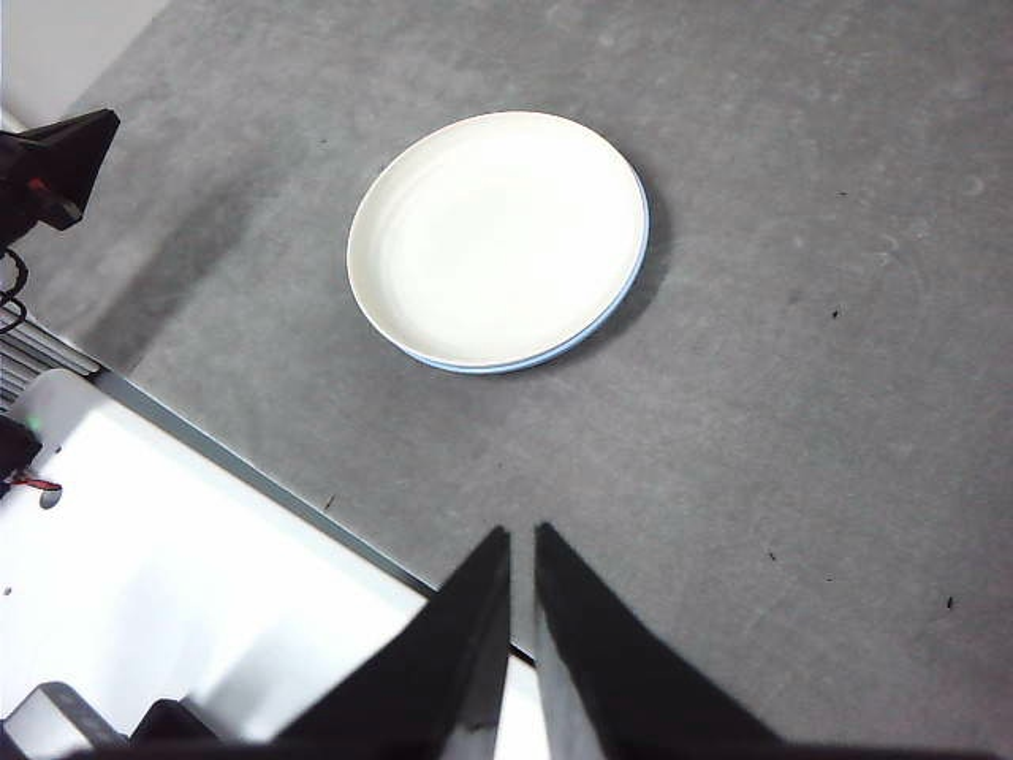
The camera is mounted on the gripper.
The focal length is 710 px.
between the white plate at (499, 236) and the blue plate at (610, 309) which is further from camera the white plate
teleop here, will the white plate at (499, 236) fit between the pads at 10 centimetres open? no
